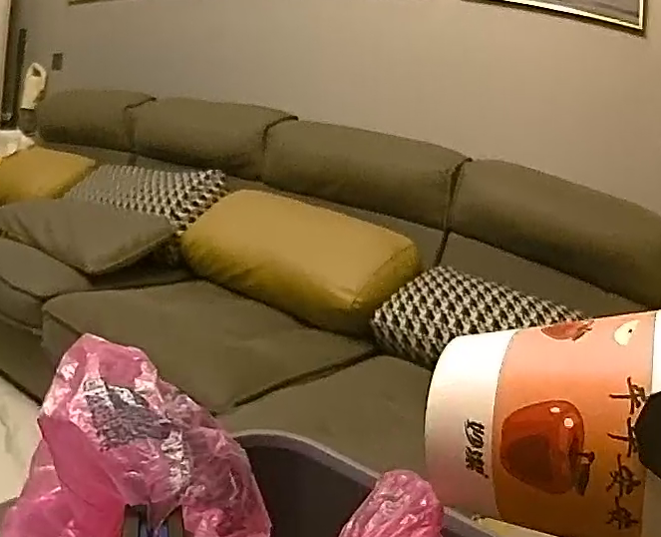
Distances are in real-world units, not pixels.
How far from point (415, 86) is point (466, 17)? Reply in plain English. About 0.29 metres apart.
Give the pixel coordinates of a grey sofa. (194, 341)
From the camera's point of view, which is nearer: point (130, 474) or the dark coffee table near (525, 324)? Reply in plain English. This image doesn't seem to have a dark coffee table in it.
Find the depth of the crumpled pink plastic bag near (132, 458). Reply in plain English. It's roughly 0.11 metres from the lens.
